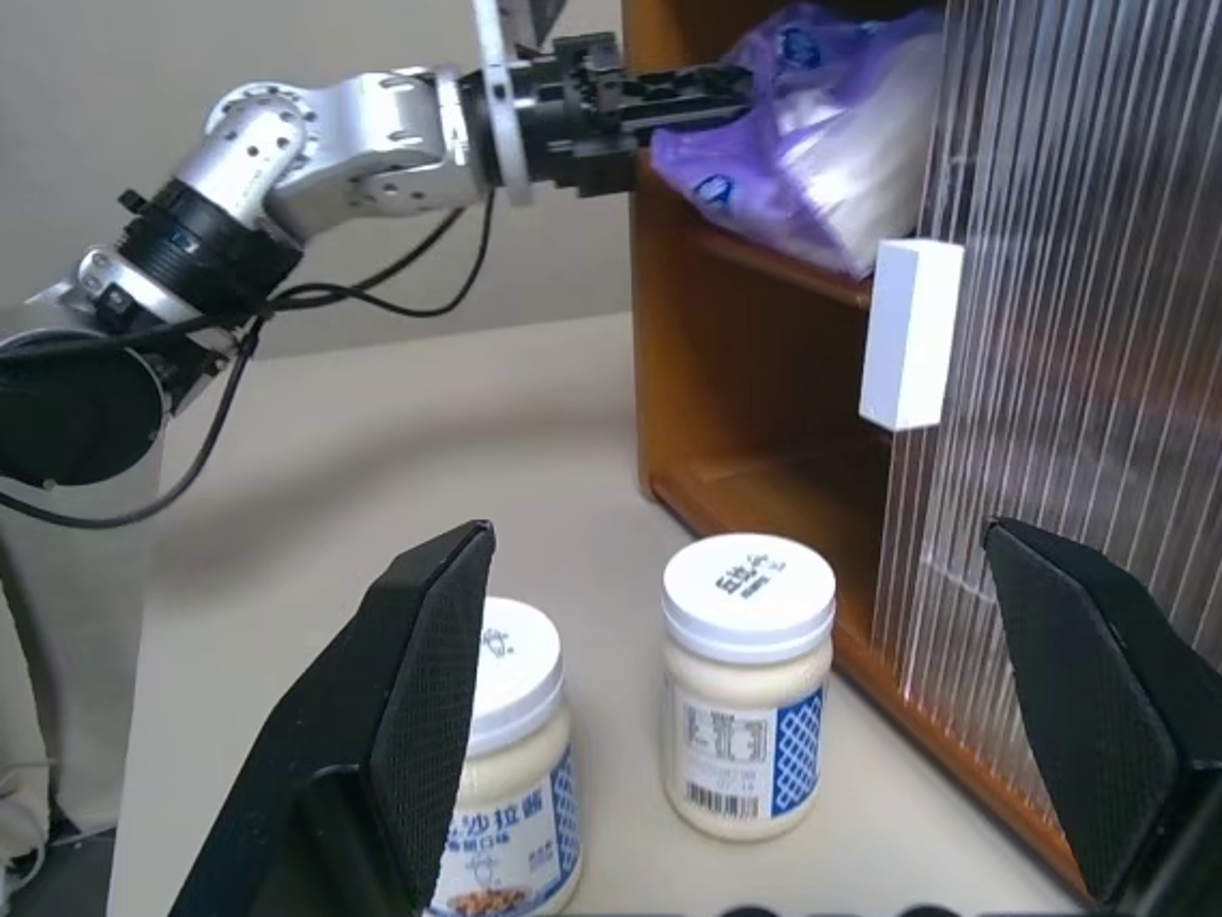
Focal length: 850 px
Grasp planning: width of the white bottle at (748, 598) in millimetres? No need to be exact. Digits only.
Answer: 46
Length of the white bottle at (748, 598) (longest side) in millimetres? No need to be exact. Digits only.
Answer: 94
